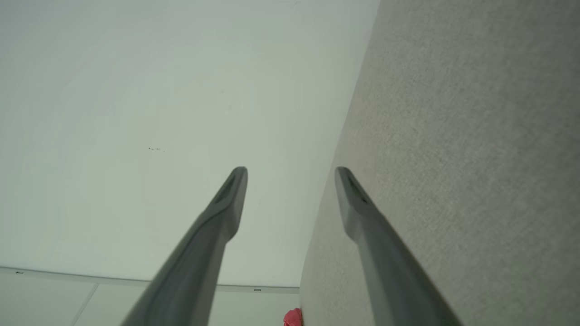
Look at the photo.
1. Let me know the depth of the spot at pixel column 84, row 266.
Roughly 105.6 centimeters.
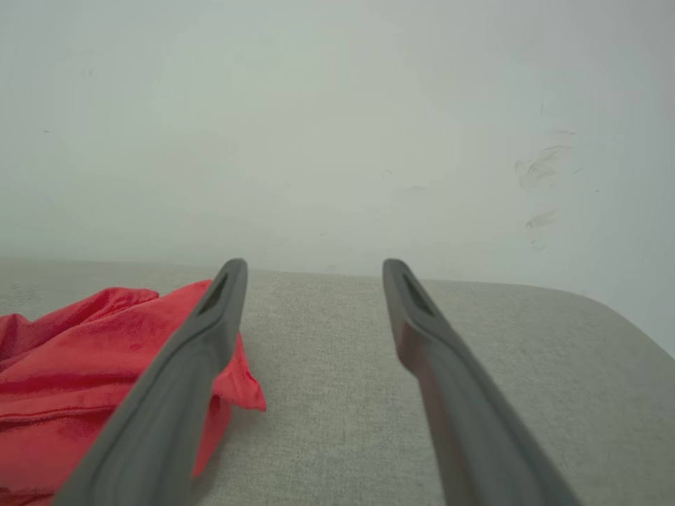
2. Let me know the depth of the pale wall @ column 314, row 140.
Roughly 55.6 centimeters.
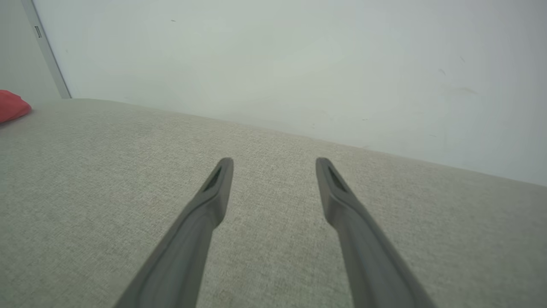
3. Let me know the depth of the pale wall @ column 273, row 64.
Roughly 48.0 centimeters.
